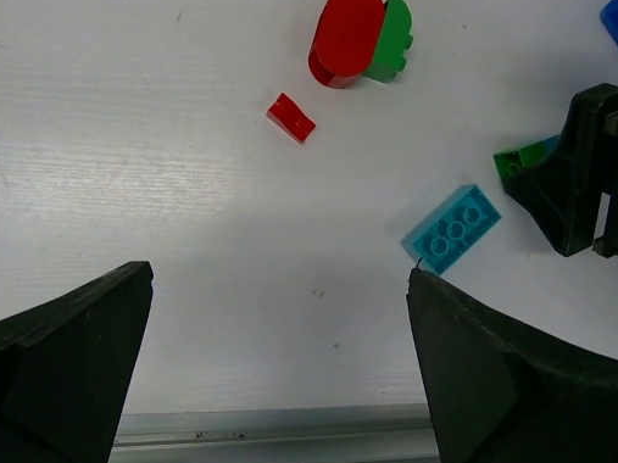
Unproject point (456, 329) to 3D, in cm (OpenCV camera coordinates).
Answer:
(3.1, 2.1, 10.3)

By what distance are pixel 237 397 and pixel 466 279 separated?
0.187 m

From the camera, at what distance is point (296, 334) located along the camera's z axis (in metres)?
0.339

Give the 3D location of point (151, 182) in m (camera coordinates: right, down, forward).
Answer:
(-0.106, -0.033, 0.318)

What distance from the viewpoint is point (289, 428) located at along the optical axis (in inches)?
13.45

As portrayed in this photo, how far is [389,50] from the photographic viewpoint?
31.1cm

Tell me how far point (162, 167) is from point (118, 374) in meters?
0.217

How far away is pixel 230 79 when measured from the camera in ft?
1.065

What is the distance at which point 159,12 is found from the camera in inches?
12.39

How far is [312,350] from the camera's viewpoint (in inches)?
13.44

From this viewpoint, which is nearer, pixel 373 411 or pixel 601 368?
pixel 601 368

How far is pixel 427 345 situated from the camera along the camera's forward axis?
0.414ft

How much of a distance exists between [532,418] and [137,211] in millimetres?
290

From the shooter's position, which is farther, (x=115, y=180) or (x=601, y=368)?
(x=115, y=180)

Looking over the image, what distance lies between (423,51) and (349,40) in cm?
7.1

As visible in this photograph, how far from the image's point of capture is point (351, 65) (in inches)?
12.08

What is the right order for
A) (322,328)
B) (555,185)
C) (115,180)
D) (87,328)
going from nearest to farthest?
(87,328)
(555,185)
(115,180)
(322,328)

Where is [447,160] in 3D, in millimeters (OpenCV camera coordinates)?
(102, -52, 353)

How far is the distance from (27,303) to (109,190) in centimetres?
9.1

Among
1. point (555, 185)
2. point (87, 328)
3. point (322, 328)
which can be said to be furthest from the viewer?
point (322, 328)

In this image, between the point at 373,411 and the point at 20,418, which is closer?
the point at 20,418

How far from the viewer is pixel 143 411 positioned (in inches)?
12.73

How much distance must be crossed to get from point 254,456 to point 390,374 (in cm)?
11.3
